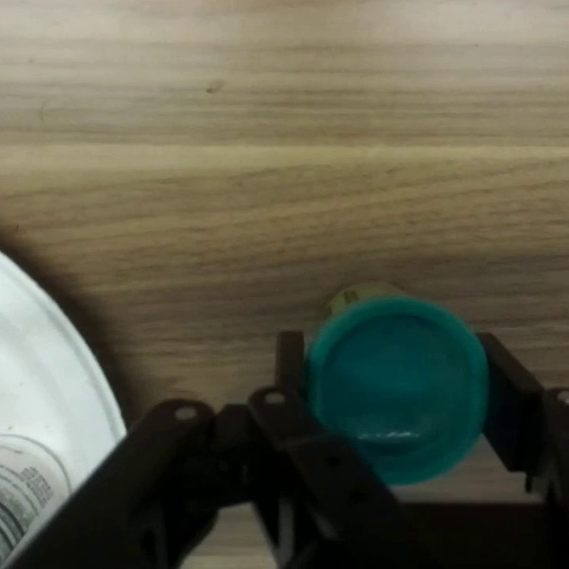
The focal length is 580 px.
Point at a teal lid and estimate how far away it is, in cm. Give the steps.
Pixel: (396, 356)
Endpoints: (333, 318), (472, 446)
Apparent size = √((472 - 333)² + (446 - 318)²) = 189 px
Actual size ≈ 5.0 cm
Distance from the camera = focal length × actual size / apparent size = 580 × 5.0 / 189 = 15.3 cm
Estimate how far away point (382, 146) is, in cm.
19.1
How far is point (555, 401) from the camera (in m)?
0.123
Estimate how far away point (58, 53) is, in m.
0.185
